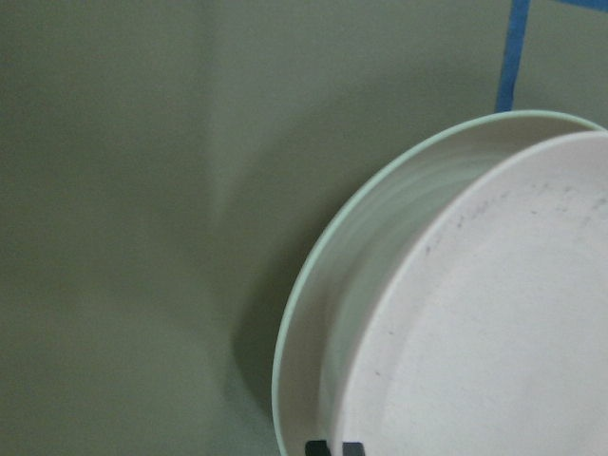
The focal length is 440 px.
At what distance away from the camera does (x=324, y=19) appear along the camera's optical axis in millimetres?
179

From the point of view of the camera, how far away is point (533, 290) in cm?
19.1

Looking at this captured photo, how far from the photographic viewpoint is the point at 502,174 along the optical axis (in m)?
0.163

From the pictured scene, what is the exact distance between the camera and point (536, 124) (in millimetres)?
216

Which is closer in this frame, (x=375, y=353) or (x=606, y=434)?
(x=375, y=353)

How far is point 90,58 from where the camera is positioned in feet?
0.522

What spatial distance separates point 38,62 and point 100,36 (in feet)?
0.076

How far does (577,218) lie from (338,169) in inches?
4.07

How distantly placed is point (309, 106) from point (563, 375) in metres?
0.166

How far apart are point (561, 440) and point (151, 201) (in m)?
0.212

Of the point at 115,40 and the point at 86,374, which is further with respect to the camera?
the point at 86,374

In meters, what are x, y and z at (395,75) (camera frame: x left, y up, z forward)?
(-0.040, 0.068, 0.193)

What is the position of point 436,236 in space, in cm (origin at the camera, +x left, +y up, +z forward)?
(-5.0, -0.2, 16.7)

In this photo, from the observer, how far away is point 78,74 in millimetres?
159

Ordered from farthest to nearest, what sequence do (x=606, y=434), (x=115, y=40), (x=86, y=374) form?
(x=606, y=434), (x=86, y=374), (x=115, y=40)

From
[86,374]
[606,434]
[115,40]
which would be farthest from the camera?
[606,434]

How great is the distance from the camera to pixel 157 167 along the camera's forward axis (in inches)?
6.83

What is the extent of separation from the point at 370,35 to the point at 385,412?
154mm

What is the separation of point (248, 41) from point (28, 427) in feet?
0.595

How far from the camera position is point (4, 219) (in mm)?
163

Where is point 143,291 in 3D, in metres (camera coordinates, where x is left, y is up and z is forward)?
(0.066, -0.025, 0.183)

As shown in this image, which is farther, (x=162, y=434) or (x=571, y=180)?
(x=162, y=434)

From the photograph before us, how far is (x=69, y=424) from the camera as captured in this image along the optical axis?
18.7cm
